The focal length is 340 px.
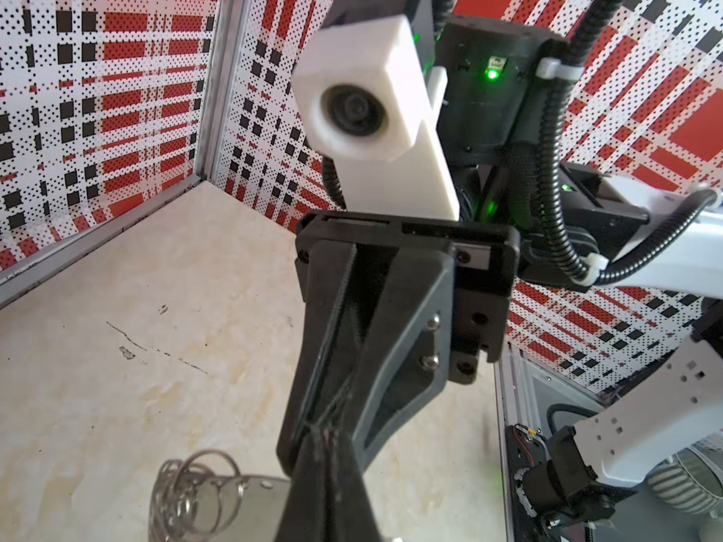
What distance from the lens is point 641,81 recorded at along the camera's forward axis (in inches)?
20.21

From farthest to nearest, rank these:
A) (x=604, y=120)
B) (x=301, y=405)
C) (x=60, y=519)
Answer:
1. (x=604, y=120)
2. (x=60, y=519)
3. (x=301, y=405)

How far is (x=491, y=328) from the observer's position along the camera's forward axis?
0.534 ft

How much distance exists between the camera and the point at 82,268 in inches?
17.50

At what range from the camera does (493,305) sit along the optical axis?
15.7 cm

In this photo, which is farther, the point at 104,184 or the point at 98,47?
the point at 104,184

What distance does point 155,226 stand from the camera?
556mm

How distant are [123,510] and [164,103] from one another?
549 millimetres

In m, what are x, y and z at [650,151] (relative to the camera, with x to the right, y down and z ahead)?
(0.431, -0.170, 0.556)

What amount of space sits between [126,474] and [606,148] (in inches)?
29.93

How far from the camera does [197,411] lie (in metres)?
0.404

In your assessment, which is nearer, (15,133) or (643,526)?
(15,133)

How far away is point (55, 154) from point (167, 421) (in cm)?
36.2

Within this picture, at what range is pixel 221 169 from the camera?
29.29 inches

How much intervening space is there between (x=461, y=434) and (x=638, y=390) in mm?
251

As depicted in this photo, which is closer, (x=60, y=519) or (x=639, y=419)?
(x=60, y=519)

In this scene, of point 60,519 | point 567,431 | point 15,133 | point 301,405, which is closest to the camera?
point 301,405

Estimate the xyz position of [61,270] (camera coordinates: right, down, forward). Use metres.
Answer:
(-0.416, 0.000, 0.430)

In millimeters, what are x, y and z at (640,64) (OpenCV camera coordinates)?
(382, -267, 504)

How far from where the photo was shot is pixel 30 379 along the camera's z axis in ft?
1.118

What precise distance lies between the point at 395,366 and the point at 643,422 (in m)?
0.423

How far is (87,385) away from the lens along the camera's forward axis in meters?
0.364

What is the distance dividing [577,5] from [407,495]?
656 millimetres
